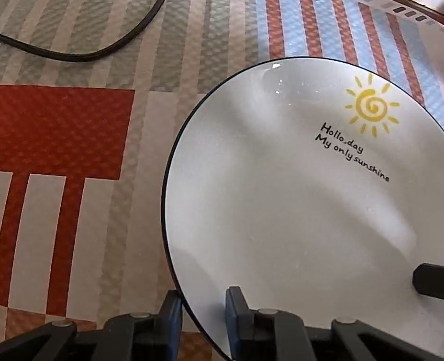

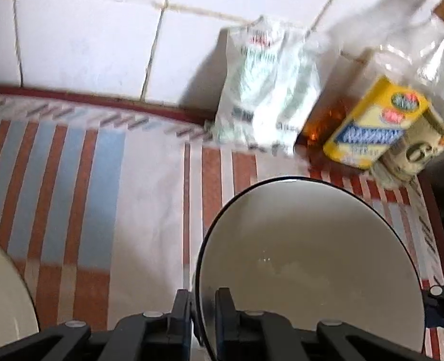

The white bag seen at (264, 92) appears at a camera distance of 368 millimetres.
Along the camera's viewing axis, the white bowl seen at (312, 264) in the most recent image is 176 millimetres out.
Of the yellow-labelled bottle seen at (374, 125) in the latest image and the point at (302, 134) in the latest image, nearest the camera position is the yellow-labelled bottle seen at (374, 125) in the latest image.
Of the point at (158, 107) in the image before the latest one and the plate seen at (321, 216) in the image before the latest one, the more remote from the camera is the point at (158, 107) in the image before the latest one.
